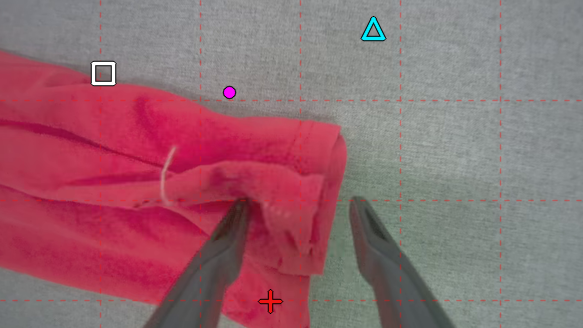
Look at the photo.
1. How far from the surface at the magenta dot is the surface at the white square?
7.5 centimetres
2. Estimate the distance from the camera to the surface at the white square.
14.4 centimetres
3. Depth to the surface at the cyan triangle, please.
13.4 centimetres
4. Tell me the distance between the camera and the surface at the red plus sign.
13.2 centimetres
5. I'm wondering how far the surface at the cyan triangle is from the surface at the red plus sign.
15.1 centimetres
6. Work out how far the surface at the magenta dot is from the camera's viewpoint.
13.8 centimetres
